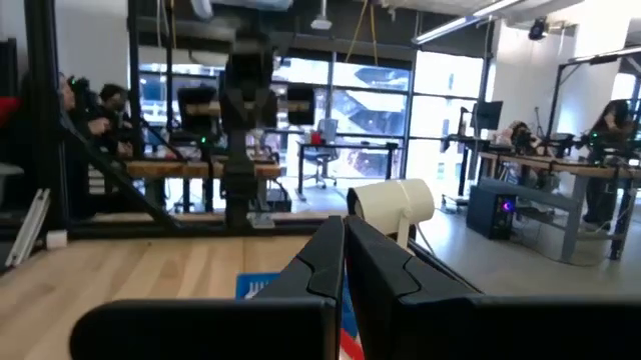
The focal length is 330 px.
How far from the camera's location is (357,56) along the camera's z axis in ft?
14.440

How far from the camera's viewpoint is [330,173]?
4505 mm

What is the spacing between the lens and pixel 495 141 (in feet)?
12.036

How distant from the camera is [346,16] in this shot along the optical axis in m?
4.230

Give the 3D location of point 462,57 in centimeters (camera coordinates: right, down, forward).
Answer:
(204.4, -170.1, 461.5)

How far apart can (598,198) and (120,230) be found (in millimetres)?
3751

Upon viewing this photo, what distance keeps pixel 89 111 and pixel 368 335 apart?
211.6 cm

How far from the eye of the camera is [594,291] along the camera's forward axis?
2277 millimetres

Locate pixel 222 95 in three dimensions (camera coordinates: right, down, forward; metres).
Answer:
(-0.124, -0.106, 0.423)

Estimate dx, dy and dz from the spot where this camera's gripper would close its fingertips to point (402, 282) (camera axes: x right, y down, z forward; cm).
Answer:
(0.6, 0.2, -4.6)

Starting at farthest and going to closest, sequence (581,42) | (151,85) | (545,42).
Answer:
(545,42), (581,42), (151,85)

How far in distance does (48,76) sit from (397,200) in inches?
27.38

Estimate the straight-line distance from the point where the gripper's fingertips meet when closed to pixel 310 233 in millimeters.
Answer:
679

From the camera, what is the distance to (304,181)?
14.444ft

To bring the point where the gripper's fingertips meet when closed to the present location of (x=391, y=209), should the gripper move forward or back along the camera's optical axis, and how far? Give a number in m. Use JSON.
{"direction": "forward", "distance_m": 0.507}

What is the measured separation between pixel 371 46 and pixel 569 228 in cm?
309.5

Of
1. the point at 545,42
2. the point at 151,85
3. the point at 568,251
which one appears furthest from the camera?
the point at 545,42

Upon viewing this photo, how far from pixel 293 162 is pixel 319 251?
431.1 cm

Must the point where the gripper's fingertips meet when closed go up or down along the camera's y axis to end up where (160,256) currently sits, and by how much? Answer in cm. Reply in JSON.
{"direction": "down", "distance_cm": 13.2}

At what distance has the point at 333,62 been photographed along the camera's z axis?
4363mm

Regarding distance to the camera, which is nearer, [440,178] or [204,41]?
[204,41]

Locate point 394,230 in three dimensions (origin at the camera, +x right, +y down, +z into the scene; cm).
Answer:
(14.6, 10.3, 63.1)

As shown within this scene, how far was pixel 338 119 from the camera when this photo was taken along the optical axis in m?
4.501

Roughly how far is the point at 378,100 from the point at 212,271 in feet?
14.085

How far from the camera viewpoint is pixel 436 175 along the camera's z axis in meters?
4.866

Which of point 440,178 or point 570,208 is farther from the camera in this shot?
point 440,178

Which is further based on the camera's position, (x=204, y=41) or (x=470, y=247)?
(x=204, y=41)
